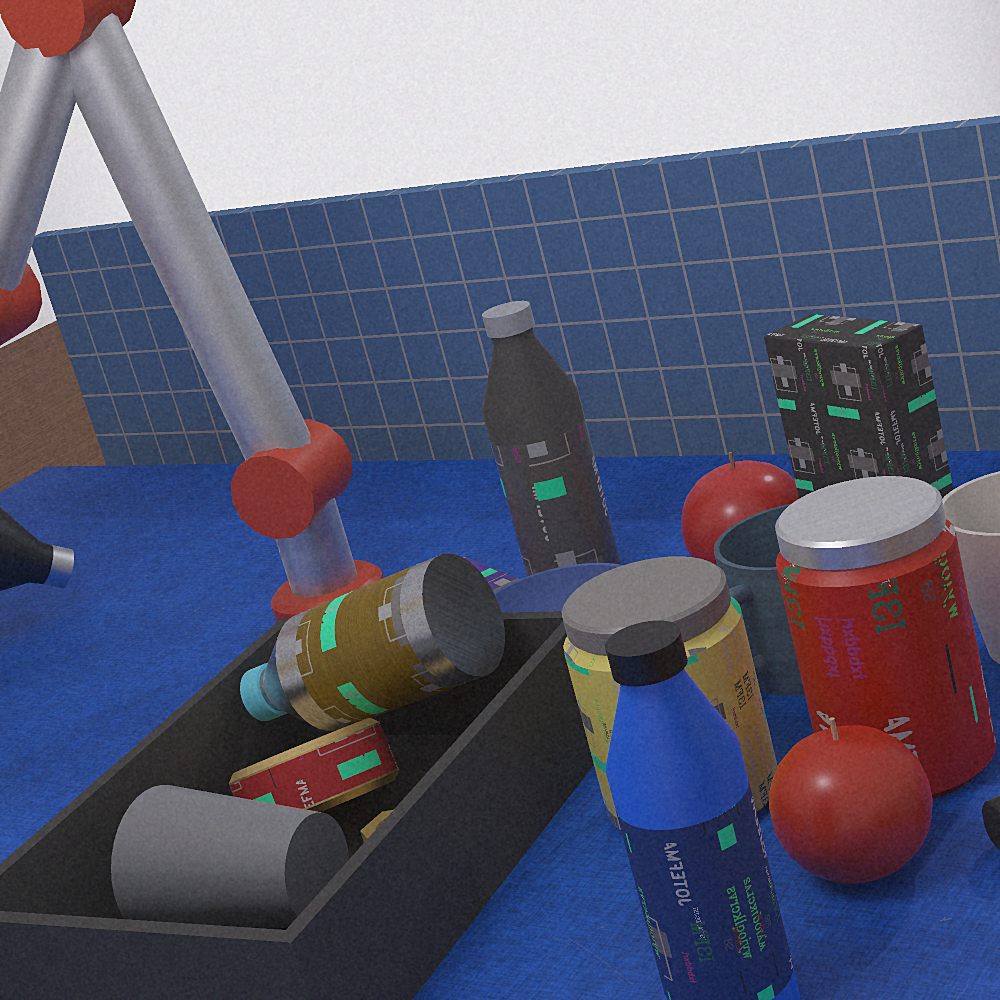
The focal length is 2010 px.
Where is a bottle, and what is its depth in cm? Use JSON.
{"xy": [691, 829], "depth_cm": 77.5}
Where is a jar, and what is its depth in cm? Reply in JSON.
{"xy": [886, 621], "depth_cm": 90.8}
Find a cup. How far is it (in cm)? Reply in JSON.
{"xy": [221, 859], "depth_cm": 94.0}
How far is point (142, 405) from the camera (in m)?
1.90
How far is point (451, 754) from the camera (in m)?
0.95
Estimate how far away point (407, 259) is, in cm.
164.5
